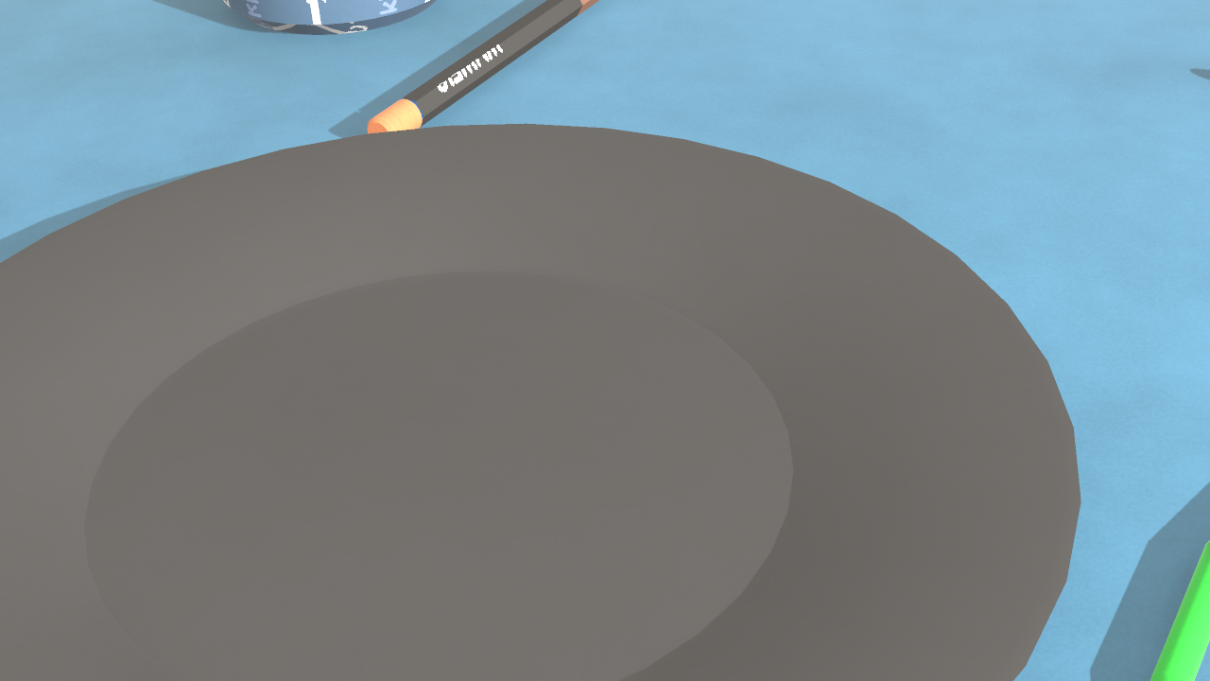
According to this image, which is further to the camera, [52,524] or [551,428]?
[551,428]

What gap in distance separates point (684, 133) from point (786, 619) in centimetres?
19.4

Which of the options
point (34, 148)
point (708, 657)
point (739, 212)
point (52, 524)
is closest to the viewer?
point (708, 657)

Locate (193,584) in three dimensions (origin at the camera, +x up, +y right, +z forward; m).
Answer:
(-0.044, -0.074, 0.269)

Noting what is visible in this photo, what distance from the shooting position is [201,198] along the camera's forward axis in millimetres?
363

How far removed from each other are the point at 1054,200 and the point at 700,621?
0.176 meters

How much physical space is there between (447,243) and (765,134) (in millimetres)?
104

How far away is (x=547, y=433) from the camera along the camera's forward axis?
0.986 ft

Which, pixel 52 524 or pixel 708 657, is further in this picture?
pixel 52 524

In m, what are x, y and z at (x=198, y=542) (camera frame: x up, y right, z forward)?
(-0.037, -0.075, 0.278)

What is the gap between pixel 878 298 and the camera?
32.1cm

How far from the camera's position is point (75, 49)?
477mm

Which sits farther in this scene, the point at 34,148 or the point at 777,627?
the point at 34,148

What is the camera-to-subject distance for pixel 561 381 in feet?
1.033

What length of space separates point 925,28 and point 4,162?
276mm

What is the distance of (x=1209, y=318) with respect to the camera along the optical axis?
33.2 cm

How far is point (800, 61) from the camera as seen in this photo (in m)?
0.451

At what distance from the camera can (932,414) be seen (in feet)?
0.946

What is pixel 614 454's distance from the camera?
0.294 meters

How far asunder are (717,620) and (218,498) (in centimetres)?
10.0

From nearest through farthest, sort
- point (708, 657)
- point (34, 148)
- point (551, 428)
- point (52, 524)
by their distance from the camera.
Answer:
1. point (708, 657)
2. point (52, 524)
3. point (551, 428)
4. point (34, 148)

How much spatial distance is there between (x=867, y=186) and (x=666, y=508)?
13.9cm

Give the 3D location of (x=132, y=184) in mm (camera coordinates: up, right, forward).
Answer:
(42, -127, 401)
